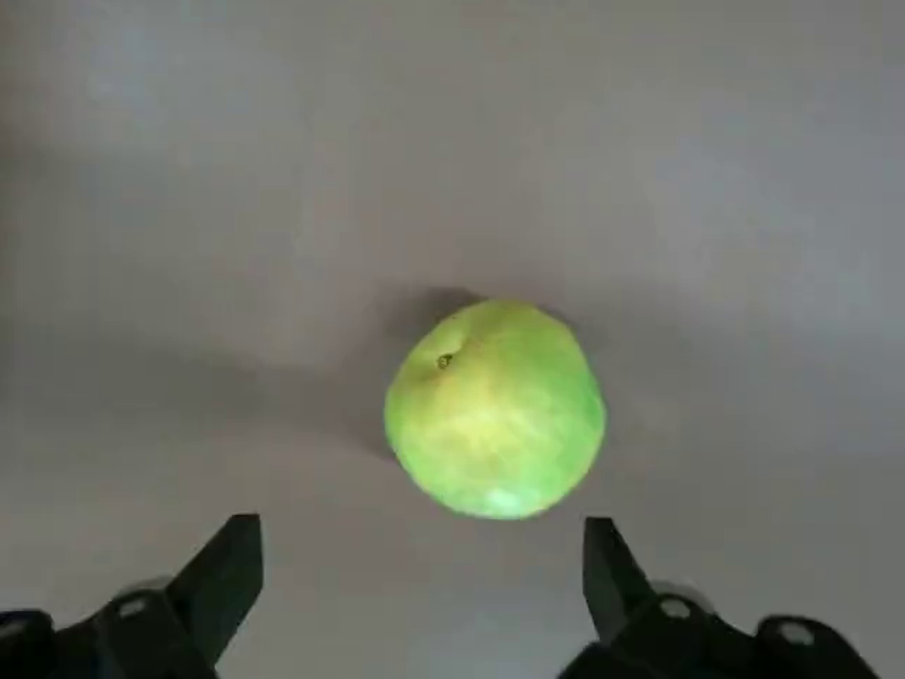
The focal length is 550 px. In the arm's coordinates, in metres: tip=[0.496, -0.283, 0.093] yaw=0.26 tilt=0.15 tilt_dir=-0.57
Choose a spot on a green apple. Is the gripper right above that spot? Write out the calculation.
Green apple: at (495, 409)
Where the gripper would land: (422, 467)
Error right in the picture ≈ 0.025 m
Error up in the picture ≈ 0.022 m
Picture right, in the arm's axes = (cos(yaw), sin(yaw)) = (cos(0.26), sin(0.26)) = (0.966, 0.257)
Picture up, in the arm's axes = (-sin(yaw), cos(yaw)) = (-0.257, 0.966)
Move = error right × picture right + error up × picture up = 0.025 × (0.966, 0.257) + 0.022 × (-0.257, 0.966) = (0.018, 0.028) m
New position = tip + move = (0.496, -0.283) + (0.018, 0.028) = (0.514, -0.255) m
Length of the move = √(0.018² + 0.028²) = 0.033 m
Lined up (within 0.02 m)? 0.033 ≥ 0.02, so no
